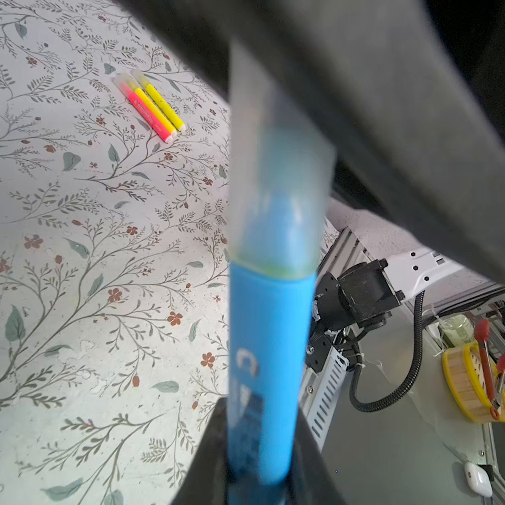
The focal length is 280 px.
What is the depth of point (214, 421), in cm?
7.3
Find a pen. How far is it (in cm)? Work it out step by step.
Location: (127, 85)
Endpoints: (118, 74), (172, 138)
Size in pixels = √((172 − 118)² + (138 − 74)²) = 84 px
Physical size ≈ 14.6 cm
Depth = focal length × physical size / size in pixels = 280 × 14.6 / 84 = 48.7 cm
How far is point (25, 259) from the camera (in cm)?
28.9
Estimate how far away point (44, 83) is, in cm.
40.3
